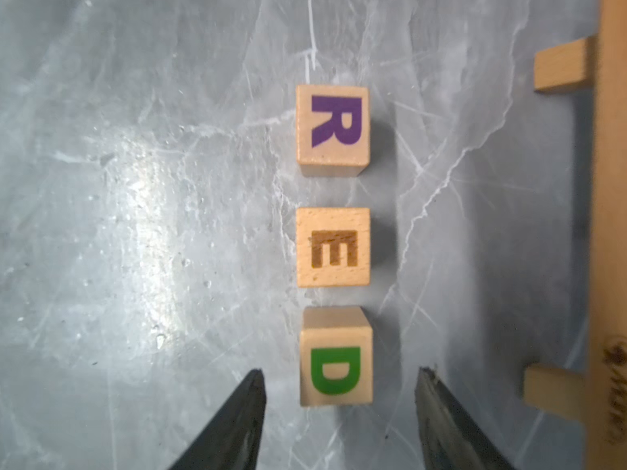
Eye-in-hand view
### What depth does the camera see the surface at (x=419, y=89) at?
140 millimeters, roughly.

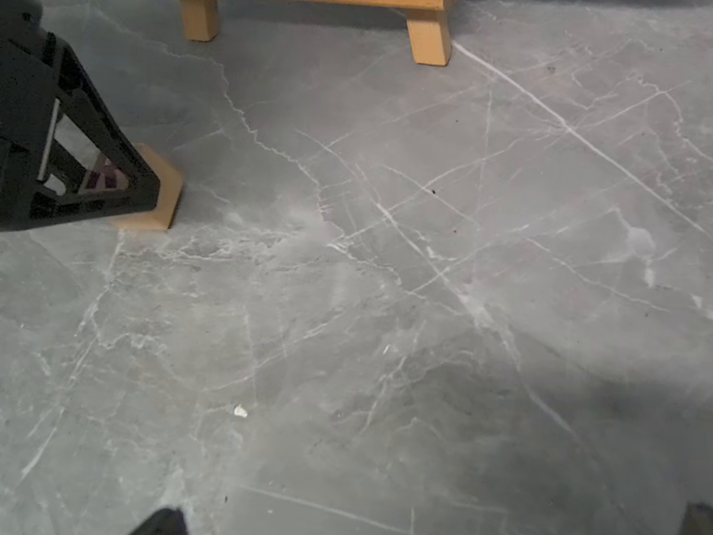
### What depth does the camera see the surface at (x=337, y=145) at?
267 millimeters, roughly.

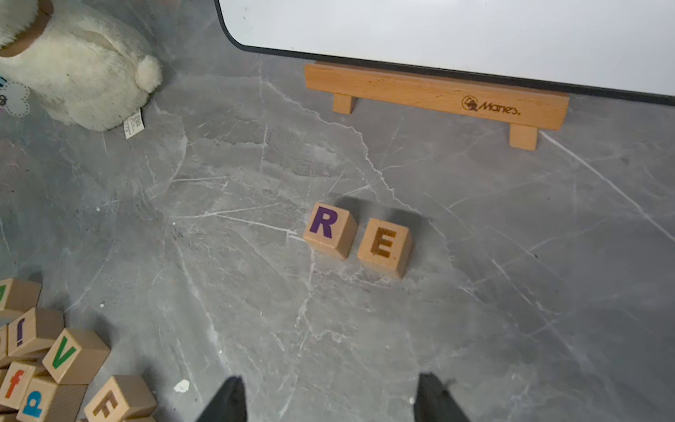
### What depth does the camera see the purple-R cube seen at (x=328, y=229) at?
261 millimeters, roughly.

